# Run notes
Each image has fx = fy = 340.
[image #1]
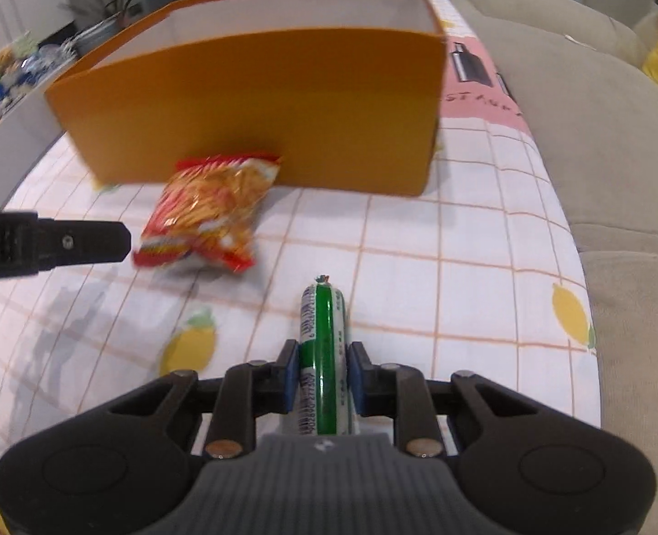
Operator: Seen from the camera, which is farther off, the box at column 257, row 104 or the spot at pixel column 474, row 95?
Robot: spot at pixel column 474, row 95
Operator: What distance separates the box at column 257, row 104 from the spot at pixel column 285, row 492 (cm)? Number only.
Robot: 19.2
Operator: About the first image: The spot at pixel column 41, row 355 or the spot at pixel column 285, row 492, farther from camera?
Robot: spot at pixel column 41, row 355
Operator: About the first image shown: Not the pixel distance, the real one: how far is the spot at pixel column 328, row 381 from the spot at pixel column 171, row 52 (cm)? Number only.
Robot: 19.1
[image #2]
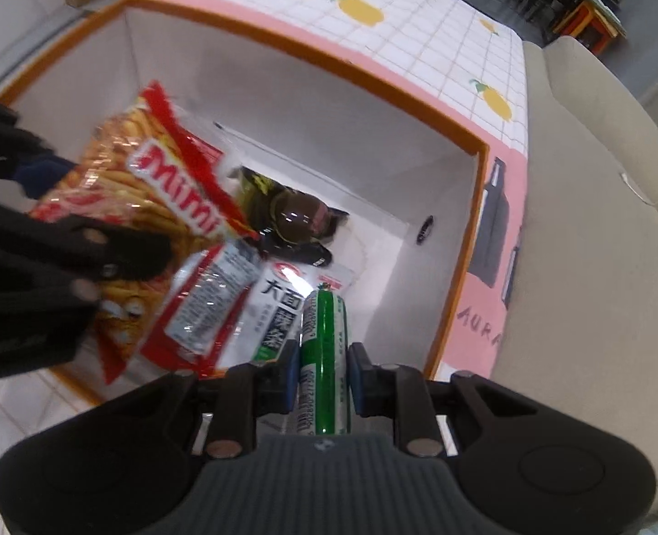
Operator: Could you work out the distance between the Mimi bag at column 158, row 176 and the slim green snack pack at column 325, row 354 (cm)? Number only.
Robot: 9.1
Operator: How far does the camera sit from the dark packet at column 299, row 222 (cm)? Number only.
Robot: 22.3
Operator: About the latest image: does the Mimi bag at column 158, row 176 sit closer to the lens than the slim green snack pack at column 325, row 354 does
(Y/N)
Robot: Y
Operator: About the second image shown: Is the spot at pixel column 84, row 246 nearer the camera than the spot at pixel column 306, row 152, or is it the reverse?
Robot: spot at pixel column 84, row 246
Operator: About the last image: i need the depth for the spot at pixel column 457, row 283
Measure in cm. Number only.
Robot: 14.4
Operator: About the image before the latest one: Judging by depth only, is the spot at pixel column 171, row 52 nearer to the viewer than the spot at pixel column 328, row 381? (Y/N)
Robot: N
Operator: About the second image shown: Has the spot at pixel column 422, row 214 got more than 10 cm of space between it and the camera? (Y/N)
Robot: Y
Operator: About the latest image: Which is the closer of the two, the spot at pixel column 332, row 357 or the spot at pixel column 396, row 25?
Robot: spot at pixel column 332, row 357
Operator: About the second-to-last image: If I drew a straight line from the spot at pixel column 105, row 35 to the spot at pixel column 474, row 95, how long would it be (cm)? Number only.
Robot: 173.0
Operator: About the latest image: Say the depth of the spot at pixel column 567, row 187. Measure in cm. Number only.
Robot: 39.0
